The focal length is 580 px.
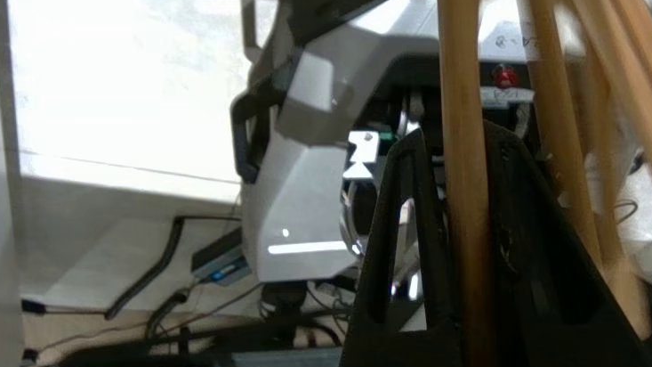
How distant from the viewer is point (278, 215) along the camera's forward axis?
785mm

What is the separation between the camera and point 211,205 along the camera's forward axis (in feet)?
3.865

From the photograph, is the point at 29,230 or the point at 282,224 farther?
the point at 29,230

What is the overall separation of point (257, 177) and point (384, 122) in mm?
177

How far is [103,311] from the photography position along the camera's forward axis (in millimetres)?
1510

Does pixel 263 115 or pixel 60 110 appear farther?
pixel 60 110

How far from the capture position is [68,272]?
1.349m

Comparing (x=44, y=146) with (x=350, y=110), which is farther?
(x=44, y=146)

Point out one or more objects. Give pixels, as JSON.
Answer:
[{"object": "chopsticks", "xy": [460, 106]}]

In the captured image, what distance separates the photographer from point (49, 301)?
145.6cm

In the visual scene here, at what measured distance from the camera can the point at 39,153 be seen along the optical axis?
3.397 feet

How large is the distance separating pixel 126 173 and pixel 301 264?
39.7 centimetres

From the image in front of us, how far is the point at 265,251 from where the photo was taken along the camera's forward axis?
0.845 meters

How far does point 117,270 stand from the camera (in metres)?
1.356

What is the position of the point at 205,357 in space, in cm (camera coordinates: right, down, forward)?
(-8.0, 11.8, 41.0)

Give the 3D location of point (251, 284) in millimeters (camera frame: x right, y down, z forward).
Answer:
(-165, 231, 1361)

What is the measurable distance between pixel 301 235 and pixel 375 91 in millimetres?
290

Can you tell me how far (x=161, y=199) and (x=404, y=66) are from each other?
71.0 centimetres
